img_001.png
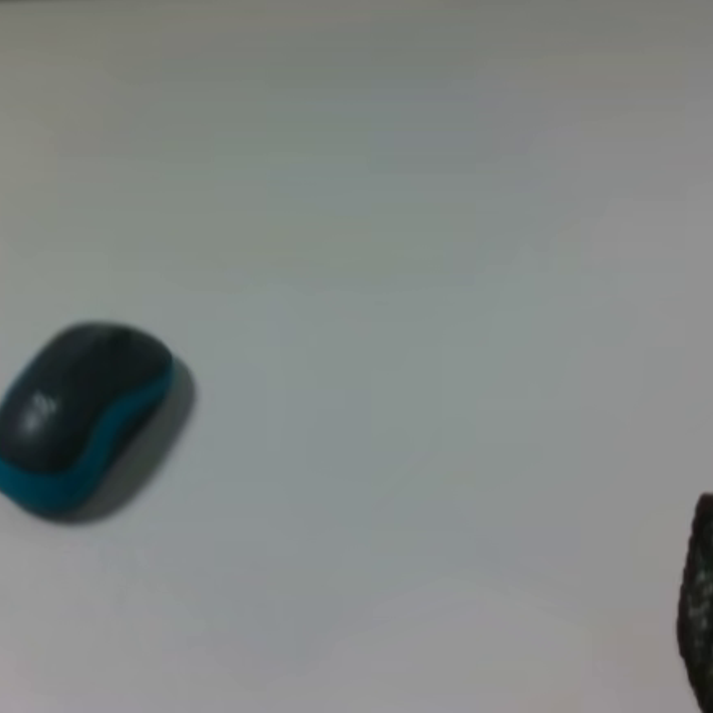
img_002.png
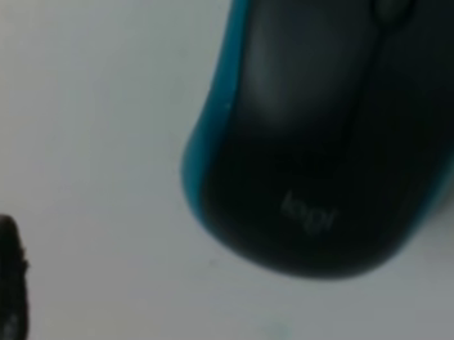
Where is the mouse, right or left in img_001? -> left
